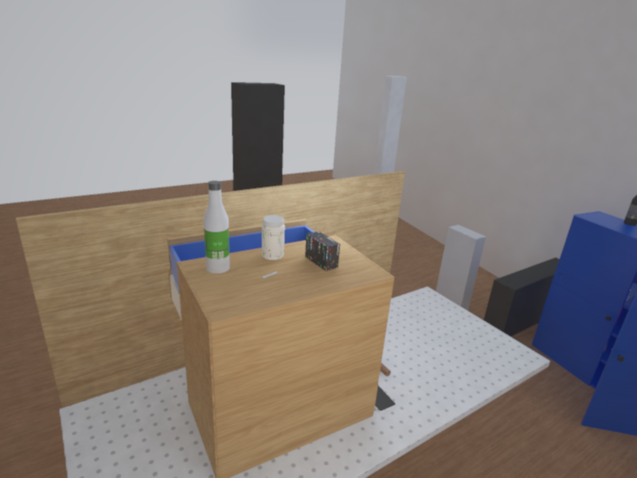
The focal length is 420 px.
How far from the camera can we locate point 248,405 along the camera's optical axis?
1013mm

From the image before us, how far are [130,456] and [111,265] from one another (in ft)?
2.07

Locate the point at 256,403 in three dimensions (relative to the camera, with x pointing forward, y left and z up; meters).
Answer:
(1.025, 0.152, -0.404)

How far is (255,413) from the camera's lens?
1.04 m

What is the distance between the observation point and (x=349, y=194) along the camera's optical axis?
1930 millimetres

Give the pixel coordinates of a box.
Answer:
[322,250]

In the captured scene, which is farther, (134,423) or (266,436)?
(134,423)

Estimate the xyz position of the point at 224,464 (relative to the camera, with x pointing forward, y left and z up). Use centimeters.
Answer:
(105.0, 23.5, -56.6)

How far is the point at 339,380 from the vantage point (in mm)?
1148

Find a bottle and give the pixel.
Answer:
[216,231]

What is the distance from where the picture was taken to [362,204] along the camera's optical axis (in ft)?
6.56

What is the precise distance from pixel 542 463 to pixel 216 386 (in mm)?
1777

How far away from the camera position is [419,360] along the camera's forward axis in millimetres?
1550

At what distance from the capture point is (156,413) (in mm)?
1255

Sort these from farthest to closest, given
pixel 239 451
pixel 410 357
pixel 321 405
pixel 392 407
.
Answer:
pixel 410 357 > pixel 392 407 > pixel 321 405 > pixel 239 451

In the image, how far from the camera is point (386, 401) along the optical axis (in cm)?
134.3

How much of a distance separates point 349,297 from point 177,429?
649 millimetres

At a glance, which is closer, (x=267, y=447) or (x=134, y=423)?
(x=267, y=447)

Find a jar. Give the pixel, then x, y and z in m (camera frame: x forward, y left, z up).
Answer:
[272,237], at (1.113, 0.122, 0.003)

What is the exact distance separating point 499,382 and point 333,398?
2.210 ft
